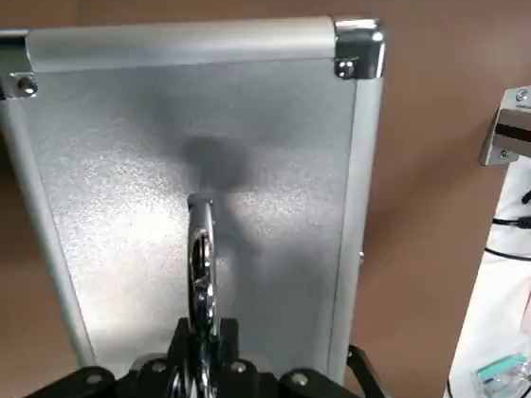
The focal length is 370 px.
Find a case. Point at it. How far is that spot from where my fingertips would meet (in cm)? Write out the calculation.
Where the fingertips would meet: pixel (209, 338), depth ≈ 15.6 cm
Case: pixel (125, 119), depth ≈ 14.5 cm
Forward = object depth − fingertip depth = 14.5 − 15.6 = -1.1 cm
Right of the fingertips ≈ -3.3 cm
Down from the fingertips ≈ -9.0 cm
Straight-line distance = √(forward² + right² + down²) = √((-1.1)² + (-3.3)² + (-9.0)²) = 9.6 cm
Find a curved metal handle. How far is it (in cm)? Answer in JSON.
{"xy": [201, 238], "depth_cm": 12.7}
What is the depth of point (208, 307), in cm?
12.5
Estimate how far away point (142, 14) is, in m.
0.27
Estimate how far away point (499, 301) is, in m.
0.51
